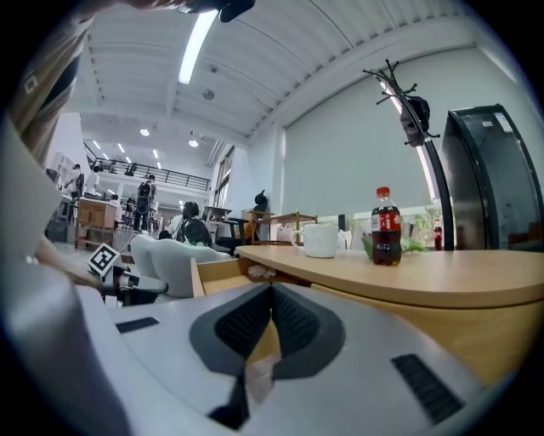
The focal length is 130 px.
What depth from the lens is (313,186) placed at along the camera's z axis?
1.600 m

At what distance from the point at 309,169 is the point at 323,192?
425mm

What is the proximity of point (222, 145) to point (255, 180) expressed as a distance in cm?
485.5

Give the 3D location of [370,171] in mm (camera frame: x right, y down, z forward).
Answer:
(940, -460, 1042)

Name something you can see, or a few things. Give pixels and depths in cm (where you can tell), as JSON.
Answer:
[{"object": "tabletop", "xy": [409, 271]}, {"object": "open drawer", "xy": [214, 274], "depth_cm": 40.7}]

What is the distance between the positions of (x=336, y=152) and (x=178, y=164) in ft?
27.333

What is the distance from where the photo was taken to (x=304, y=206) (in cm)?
167.0

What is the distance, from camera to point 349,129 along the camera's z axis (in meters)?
1.225

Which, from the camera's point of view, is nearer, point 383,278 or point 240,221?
point 383,278

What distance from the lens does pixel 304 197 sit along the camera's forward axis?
1690mm

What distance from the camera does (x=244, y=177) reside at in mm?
2993

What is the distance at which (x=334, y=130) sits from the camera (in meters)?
1.398

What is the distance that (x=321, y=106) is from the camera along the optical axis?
1.598 m

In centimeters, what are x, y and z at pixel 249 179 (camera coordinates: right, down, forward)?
(-54.1, -86.6, 272.7)

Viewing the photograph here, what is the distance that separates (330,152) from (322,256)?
5.160 feet

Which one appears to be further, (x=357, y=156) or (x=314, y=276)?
(x=357, y=156)

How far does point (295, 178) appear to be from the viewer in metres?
1.885

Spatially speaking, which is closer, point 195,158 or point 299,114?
point 299,114
